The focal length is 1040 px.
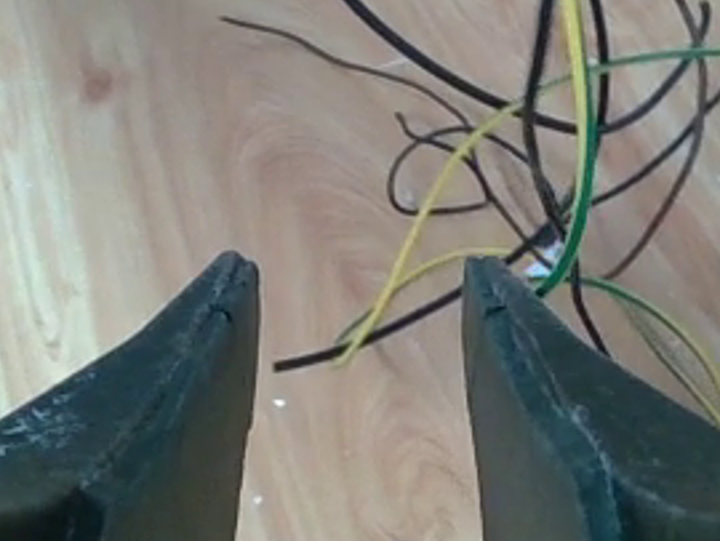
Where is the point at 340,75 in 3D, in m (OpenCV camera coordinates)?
(-0.007, -0.068, 0.355)

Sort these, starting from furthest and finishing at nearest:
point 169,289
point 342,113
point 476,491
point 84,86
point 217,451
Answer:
point 84,86 > point 342,113 > point 169,289 > point 476,491 > point 217,451

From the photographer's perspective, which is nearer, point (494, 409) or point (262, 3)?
point (494, 409)

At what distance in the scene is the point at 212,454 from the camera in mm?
110

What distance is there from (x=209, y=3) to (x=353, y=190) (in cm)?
10.5

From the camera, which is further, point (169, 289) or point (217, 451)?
point (169, 289)

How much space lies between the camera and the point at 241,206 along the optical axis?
1.100 feet

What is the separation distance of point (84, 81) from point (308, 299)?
128mm

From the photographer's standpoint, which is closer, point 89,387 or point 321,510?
point 89,387

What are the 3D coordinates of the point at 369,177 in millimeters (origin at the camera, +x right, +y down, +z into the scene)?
(3, -30, 332)

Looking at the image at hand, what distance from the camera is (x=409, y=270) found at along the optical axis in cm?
31.4

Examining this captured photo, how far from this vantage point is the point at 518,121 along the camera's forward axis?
1.091 feet

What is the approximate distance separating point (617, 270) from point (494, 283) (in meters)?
0.182

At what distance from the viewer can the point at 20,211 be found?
34.9 cm

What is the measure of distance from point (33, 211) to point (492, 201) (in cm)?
15.3

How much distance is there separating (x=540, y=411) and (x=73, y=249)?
0.886 feet

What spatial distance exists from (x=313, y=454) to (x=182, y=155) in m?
0.115

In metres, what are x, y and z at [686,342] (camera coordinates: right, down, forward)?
(0.090, 0.019, 0.290)

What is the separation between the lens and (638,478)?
0.074m

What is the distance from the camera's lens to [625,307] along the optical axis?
0.976ft

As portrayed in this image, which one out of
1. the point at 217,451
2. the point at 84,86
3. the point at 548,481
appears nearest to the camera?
the point at 548,481

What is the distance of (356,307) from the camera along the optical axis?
311 mm

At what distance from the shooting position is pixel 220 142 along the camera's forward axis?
1.144 ft
